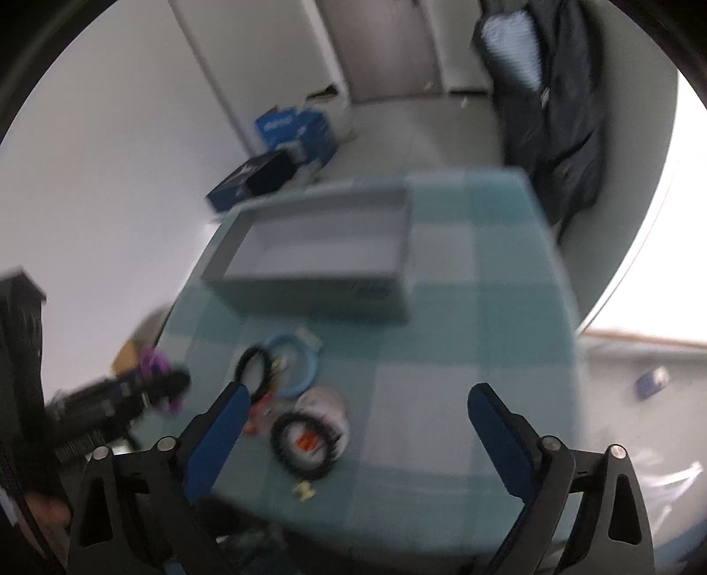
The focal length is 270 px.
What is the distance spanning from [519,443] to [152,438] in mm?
327

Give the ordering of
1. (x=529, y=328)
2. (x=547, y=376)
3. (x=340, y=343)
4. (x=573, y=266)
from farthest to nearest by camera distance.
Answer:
(x=573, y=266), (x=340, y=343), (x=529, y=328), (x=547, y=376)

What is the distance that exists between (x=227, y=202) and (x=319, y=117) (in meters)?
0.679

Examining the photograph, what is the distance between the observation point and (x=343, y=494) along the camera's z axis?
0.152m

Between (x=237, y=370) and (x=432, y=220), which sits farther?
(x=432, y=220)

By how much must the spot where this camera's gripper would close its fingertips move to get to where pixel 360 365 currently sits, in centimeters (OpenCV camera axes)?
(-0.1, 0.7, 7.4)

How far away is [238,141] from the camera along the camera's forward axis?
1053mm

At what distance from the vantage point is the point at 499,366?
171 mm

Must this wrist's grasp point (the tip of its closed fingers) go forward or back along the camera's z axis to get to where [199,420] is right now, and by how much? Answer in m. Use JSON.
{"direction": "back", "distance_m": 0.055}

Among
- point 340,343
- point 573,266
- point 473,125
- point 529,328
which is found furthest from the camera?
point 473,125

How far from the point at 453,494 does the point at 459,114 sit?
1.958 m

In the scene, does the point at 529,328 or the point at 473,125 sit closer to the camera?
the point at 529,328

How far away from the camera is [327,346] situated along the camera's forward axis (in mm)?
219

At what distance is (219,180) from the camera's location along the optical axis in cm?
100.9

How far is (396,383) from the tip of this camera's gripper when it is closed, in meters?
0.066

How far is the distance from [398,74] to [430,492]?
2.553 meters

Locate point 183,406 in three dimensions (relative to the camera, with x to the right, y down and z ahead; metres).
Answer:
(-0.180, 0.101, 0.221)

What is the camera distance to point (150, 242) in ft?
2.523

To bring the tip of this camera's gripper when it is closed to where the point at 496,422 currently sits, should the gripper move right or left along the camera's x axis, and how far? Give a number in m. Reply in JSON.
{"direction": "right", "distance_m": 0.047}

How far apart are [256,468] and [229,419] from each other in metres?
0.127

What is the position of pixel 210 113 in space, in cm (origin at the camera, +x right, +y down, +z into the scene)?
(-67.5, -86.9, 85.6)

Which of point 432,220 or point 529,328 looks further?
point 432,220

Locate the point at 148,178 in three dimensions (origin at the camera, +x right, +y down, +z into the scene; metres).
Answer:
(-0.788, -0.477, 0.693)

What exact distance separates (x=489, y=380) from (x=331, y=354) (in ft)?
0.401

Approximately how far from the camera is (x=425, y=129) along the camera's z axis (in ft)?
4.353

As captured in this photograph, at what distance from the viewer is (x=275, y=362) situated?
21.4 centimetres

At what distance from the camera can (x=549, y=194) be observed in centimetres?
33.6
